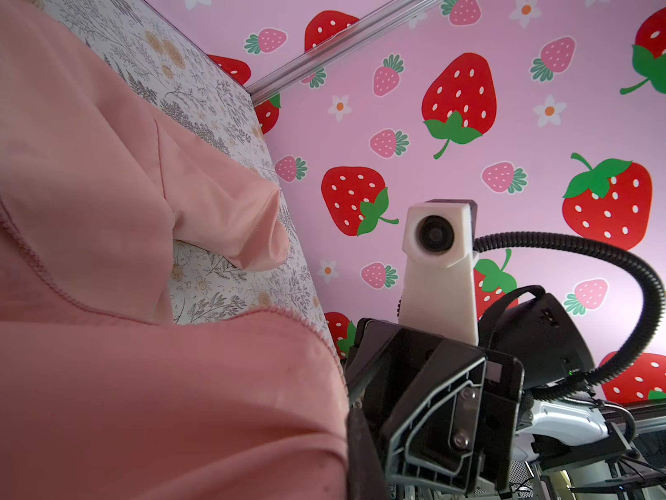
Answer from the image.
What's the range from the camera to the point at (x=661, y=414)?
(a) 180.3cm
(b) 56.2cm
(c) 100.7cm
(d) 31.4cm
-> (b)
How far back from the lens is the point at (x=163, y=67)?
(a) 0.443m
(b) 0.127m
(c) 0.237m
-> (a)
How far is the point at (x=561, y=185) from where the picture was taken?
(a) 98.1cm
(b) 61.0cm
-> (b)
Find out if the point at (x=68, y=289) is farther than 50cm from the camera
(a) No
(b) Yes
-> (a)
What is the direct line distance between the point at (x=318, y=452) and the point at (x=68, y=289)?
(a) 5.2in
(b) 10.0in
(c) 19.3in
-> (b)
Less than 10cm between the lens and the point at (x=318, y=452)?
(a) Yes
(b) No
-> (a)
